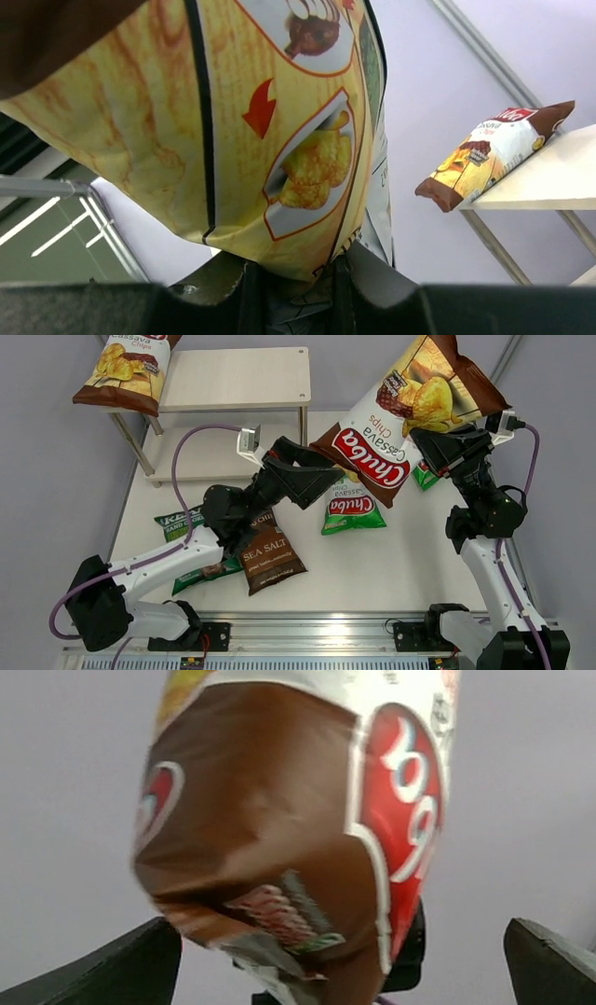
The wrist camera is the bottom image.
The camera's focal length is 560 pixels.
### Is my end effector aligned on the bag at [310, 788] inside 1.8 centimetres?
No.

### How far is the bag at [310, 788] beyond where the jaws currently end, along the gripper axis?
0.4 inches.

